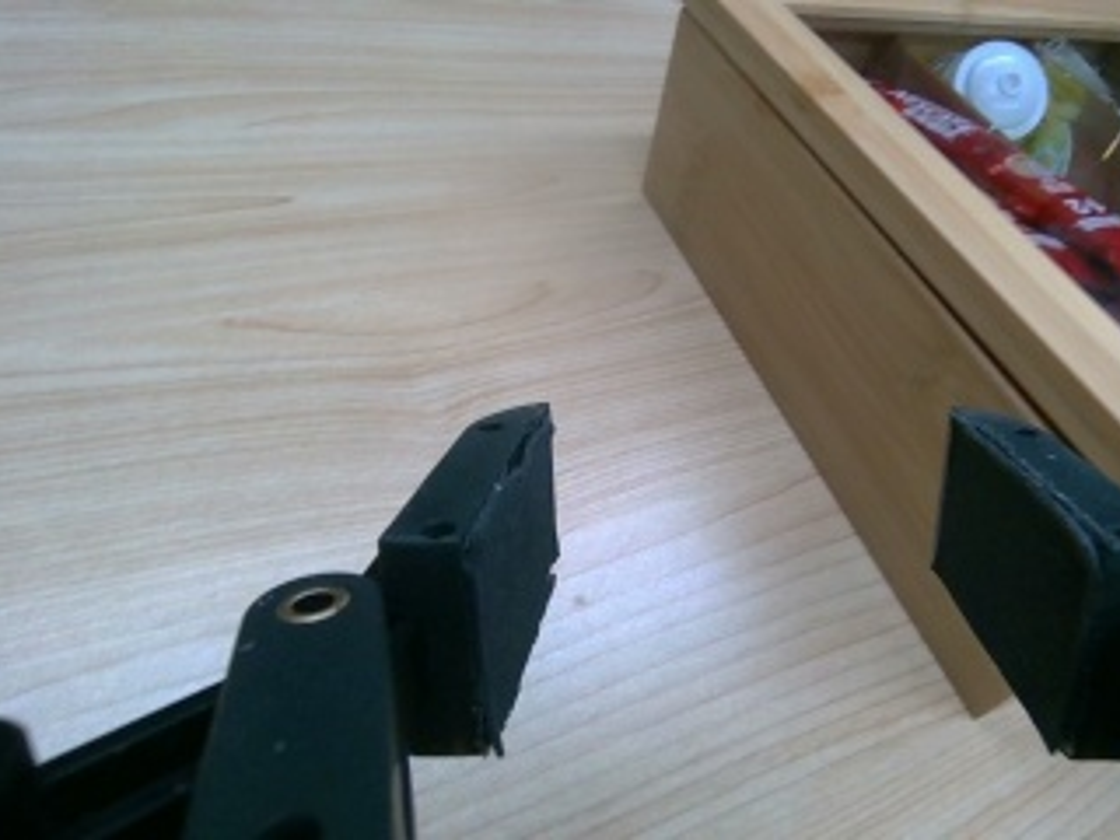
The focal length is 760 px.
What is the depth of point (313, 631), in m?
0.063
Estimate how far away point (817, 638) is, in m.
0.201
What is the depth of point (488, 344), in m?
0.240
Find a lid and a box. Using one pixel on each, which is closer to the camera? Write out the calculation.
Lid: at (999, 78), depth ≈ 27.7 cm
Box: at (904, 313), depth ≈ 19.1 cm
Comparison: 19.1 < 27.7
Closer: box
